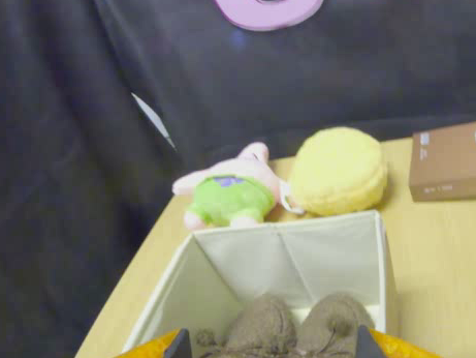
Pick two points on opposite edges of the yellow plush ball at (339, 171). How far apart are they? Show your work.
Actual size ≈ 14.5 cm
Endpoints: (292, 171), (386, 171)
Apparent size = 386 - 292 = 94 px
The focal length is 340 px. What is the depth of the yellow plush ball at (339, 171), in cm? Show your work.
Depth = focal length * actual size / apparent size = 340 * 14.5 / 94 = 52.4 cm
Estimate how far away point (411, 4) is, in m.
0.578
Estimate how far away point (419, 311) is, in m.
0.366
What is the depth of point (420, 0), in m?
0.563
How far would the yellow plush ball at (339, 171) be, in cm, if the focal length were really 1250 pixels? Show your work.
Depth = focal length * actual size / apparent size = 1250 * 14.5 / 94 = 192.8 cm
